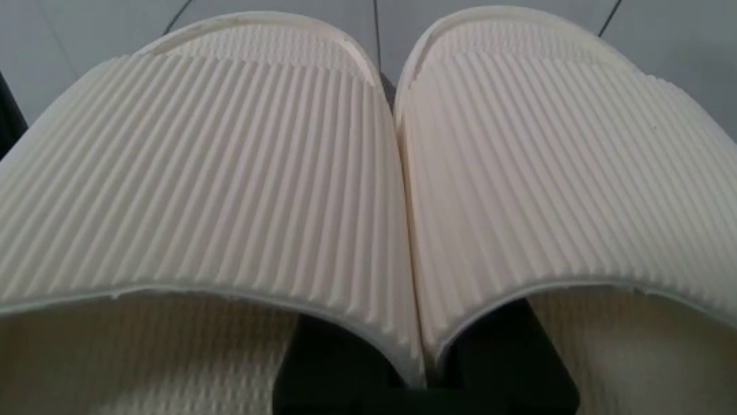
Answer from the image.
In this picture, how far from the camera is pixel [428, 69]? Answer in a sentence.
Pixel [428, 69] is at a depth of 13.9 centimeters.
Guess how far pixel [577, 70] is from the lens. Answer in a sentence.
The picture puts pixel [577, 70] at a depth of 13.3 centimeters.
Find the depth of pixel [543, 49]. Answer in a sentence.
The depth at pixel [543, 49] is 15.2 centimeters.
Guess how far pixel [548, 43] is from the lens. Answer in a sentence.
Along the camera's viewing axis, pixel [548, 43] is 15.6 centimeters out.
depth of pixel [433, 63]
Answer in a sentence.
Looking through the camera, pixel [433, 63] is about 14.0 centimeters away.
Pixel [473, 49] — depth? Answer in a sentence.
Pixel [473, 49] lies at roughly 15.0 centimeters from the camera.
What is the depth value of pixel [491, 32]? Answer in a sentence.
In camera coordinates, pixel [491, 32] has a depth of 16.1 centimeters.
Find the distance between pixel [577, 70] and pixel [491, 32]. Answer in a sentence.
distance from pixel [577, 70] to pixel [491, 32] is roughly 4.0 centimeters
